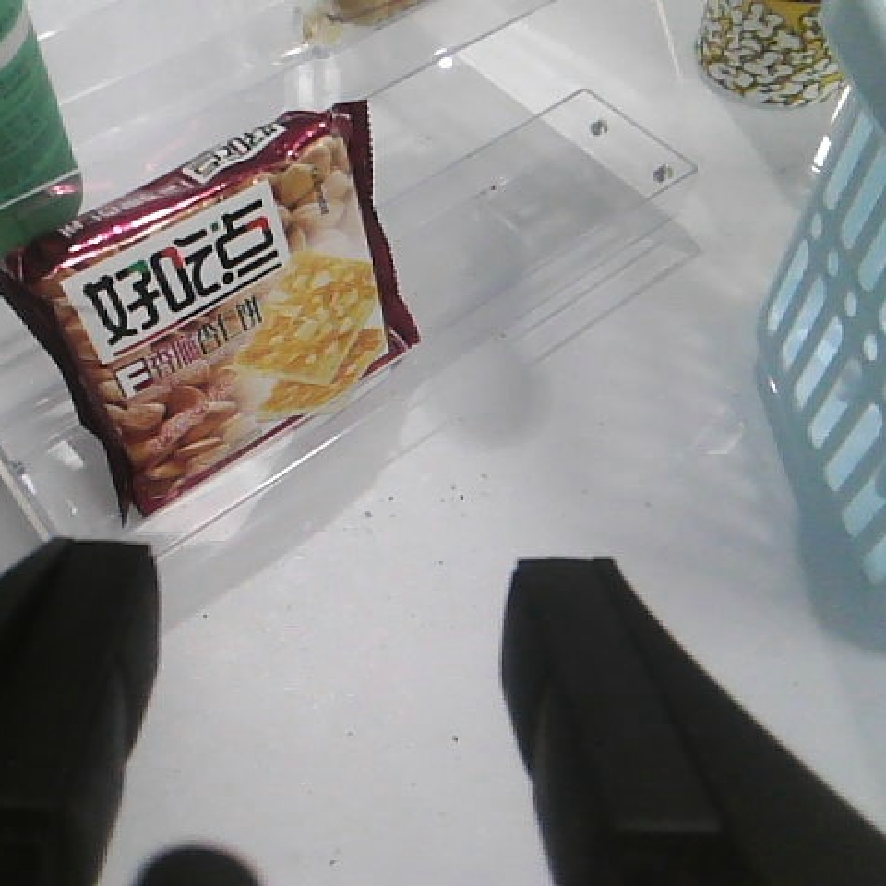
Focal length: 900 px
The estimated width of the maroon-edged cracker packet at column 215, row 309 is 135 mm.
